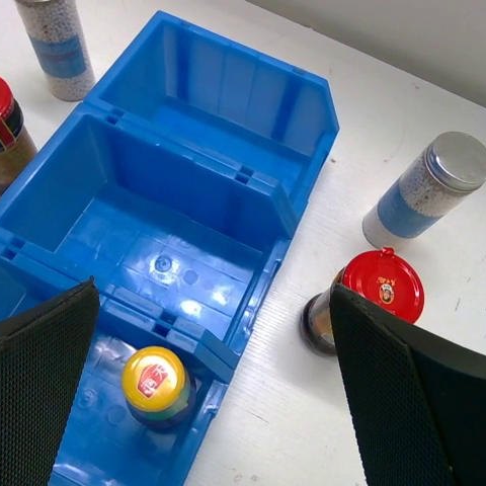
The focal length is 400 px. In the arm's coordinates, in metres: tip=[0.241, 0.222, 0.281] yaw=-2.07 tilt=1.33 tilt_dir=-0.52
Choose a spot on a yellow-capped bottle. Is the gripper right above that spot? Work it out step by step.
Yellow-capped bottle: at (158, 385)
Going straight down, the gripper lands at: (200, 366)
Gap right in the picture ≈ -0.023 m
Gap up in the picture ≈ -0.025 m
Picture right, in the arm's axes = (cos(yaw), sin(yaw)) = (cos(-2.07), sin(-2.07)) = (-0.479, -0.878)
Picture up, in the arm's axes = (-sin(yaw), cos(yaw)) = (0.878, -0.479)
Move = gap right × picture right + gap up × picture up = -0.023 × (-0.479, -0.878) + (-0.025) × (0.878, -0.479) = (-0.011, 0.032) m
Goal = tip + move = (0.241, 0.222) + (-0.011, 0.032) = (0.230, 0.254) m
Distance to move = √((-0.011)² + 0.032²) = 0.034 m
Lined up (within 0.02 m)? 0.034 ≥ 0.02, so no
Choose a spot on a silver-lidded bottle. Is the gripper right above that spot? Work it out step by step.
Silver-lidded bottle: at (52, 22)
Going straight down, the gripper lands at: (200, 366)
Gap right in the picture ≈ -0.169 m
Gap up in the picture ≈ 0.336 m
Picture right, in the arm's axes = (cos(yaw), sin(yaw)) = (cos(-2.07), sin(-2.07)) = (-0.479, -0.878)
Picture up, in the arm's axes = (-sin(yaw), cos(yaw)) = (0.878, -0.479)
Move = gap right × picture right + gap up × picture up = -0.169 × (-0.479, -0.878) + 0.336 × (0.878, -0.479) = (0.376, -0.013) m
Goal = tip + move = (0.241, 0.222) + (0.376, -0.013) = (0.617, 0.209) m
Distance to move = √(0.376² + (-0.013)²) = 0.376 m
Lined up (within 0.02 m)? 0.376 ≥ 0.02, so no
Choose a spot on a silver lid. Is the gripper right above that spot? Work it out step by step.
Silver lid: at (459, 161)
Going straight down, the gripper lands at: (200, 366)
Gap right in the picture ≈ 0.219 m
Gap up in the picture ≈ 0.172 m
Picture right, in the arm's axes = (cos(yaw), sin(yaw)) = (cos(-2.07), sin(-2.07)) = (-0.479, -0.878)
Picture up, in the arm's axes = (-sin(yaw), cos(yaw)) = (0.878, -0.479)
Move = gap right × picture right + gap up × picture up = 0.219 × (-0.479, -0.878) + 0.172 × (0.878, -0.479) = (0.046, -0.275) m
Goal = tip + move = (0.241, 0.222) + (0.046, -0.275) = (0.287, -0.053) m
Distance to move = √(0.046² + (-0.275)²) = 0.279 m
Lined up (within 0.02 m)? 0.279 ≥ 0.02, so no
